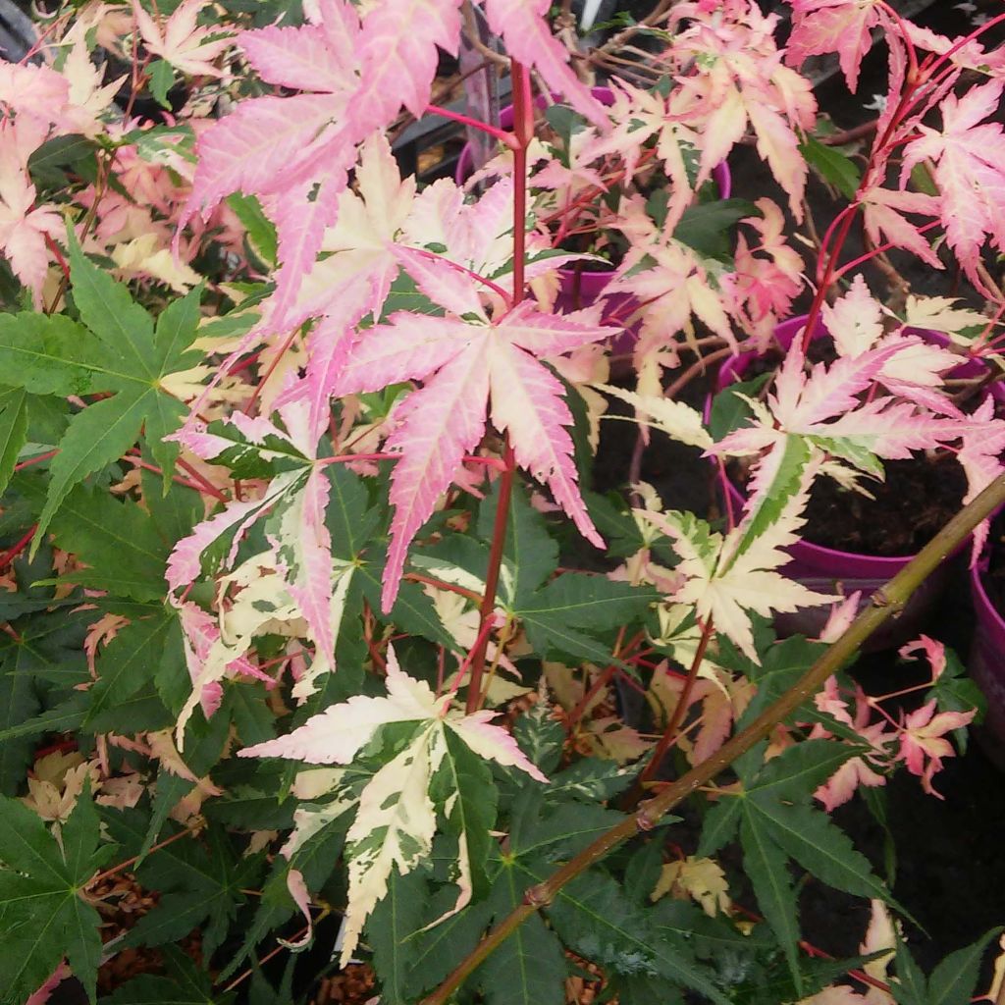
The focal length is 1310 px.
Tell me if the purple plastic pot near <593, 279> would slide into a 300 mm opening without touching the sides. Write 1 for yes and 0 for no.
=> 1
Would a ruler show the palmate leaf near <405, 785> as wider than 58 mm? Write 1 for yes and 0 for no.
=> 1
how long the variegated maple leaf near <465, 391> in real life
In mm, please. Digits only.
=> 92
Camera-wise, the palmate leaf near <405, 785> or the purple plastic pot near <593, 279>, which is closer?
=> palmate leaf
